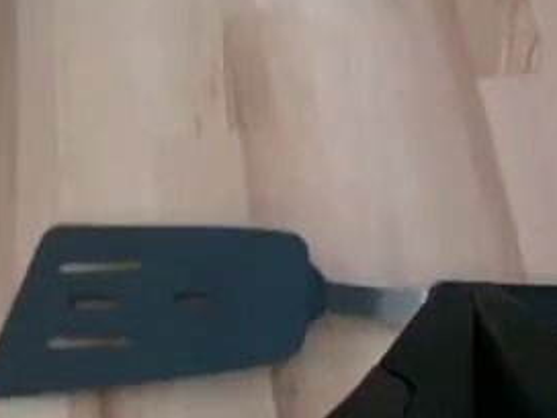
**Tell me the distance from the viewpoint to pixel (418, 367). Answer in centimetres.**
7.3 cm.

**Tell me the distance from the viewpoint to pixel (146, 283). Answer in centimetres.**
33.4 cm.

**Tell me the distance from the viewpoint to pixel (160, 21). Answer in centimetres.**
39.2 cm.

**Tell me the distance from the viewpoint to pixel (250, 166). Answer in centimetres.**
36.1 cm.

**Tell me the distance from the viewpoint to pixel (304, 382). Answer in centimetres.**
32.5 cm.

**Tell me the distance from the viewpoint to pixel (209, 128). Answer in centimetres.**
37.0 cm.

